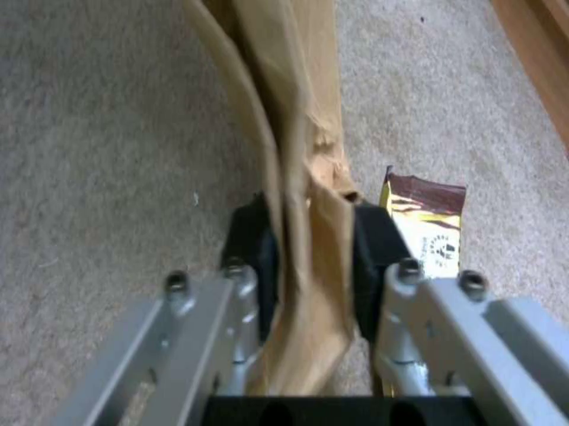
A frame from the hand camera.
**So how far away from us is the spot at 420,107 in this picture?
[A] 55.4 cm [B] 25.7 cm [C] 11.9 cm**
[B] 25.7 cm

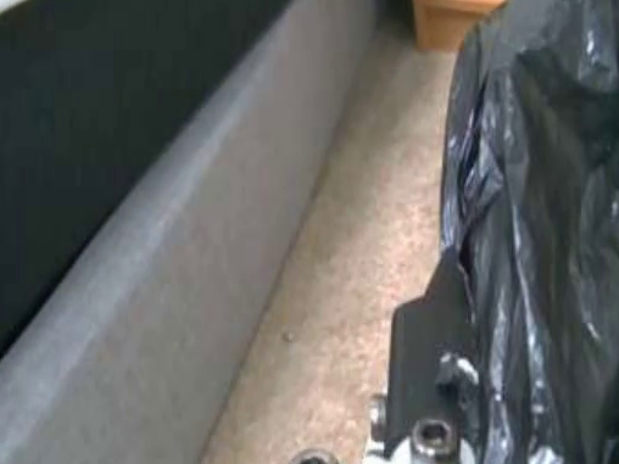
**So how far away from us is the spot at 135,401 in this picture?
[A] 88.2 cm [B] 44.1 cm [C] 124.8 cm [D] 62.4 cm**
[B] 44.1 cm

